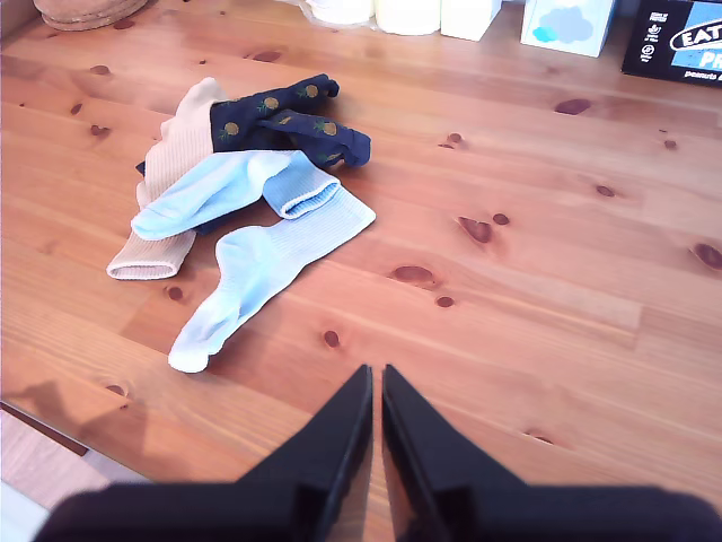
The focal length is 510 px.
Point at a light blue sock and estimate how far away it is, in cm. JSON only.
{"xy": [262, 260], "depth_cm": 46.9}
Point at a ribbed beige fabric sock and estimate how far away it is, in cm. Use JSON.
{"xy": [186, 143], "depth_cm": 51.6}
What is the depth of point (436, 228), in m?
0.487
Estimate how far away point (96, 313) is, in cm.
46.6
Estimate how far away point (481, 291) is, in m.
0.438
